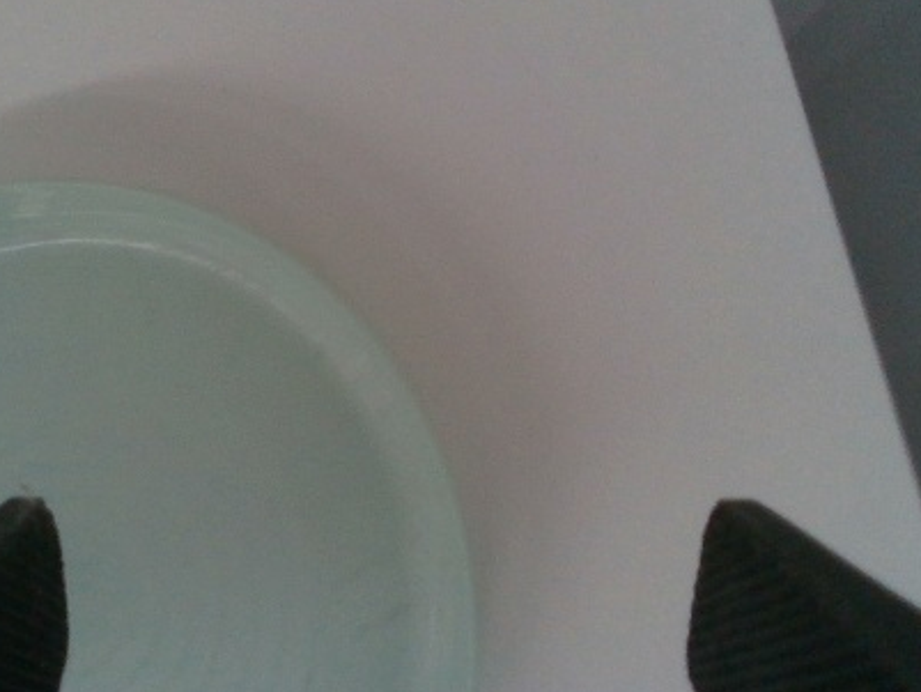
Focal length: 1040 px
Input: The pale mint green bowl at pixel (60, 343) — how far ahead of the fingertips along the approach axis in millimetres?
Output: About 119 mm along the axis.
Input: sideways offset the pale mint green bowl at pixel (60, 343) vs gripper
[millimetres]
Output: Around 66 mm left.
